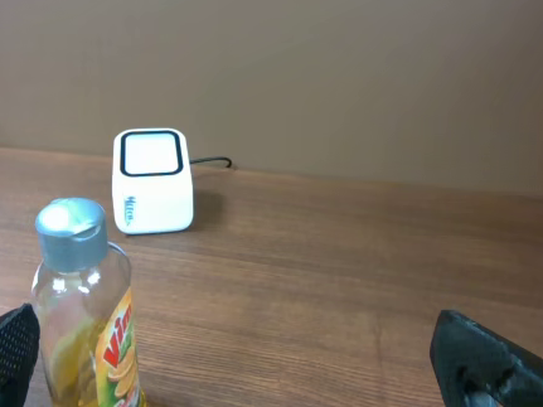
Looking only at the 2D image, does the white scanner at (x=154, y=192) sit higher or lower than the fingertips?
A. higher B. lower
A. higher
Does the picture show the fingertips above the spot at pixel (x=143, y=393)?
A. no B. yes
B. yes
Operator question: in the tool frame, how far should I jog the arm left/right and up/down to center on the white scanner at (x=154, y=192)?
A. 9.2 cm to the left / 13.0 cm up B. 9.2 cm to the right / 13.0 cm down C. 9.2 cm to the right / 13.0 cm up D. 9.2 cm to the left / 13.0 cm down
D. 9.2 cm to the left / 13.0 cm down
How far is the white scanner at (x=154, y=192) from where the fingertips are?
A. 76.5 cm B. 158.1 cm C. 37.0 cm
C. 37.0 cm
